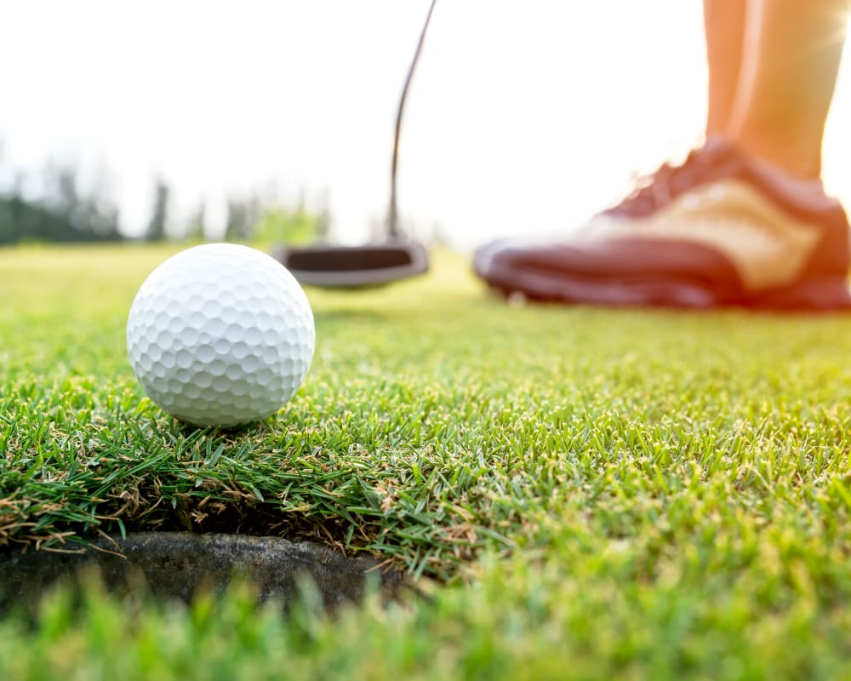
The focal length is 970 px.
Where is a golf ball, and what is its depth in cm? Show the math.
Position in the image: (220, 335)
Opposite edges: (127, 339), (314, 330)
Apparent size = sqrt((314 - 127)^2 + (339 - 330)^2) = 187 px
Physical size ≈ 4.3 cm
Depth = focal length * physical size / apparent size = 970 * 4.3 / 187 = 22.3 cm
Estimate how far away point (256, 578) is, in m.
0.201
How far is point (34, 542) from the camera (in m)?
0.198
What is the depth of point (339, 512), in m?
0.200
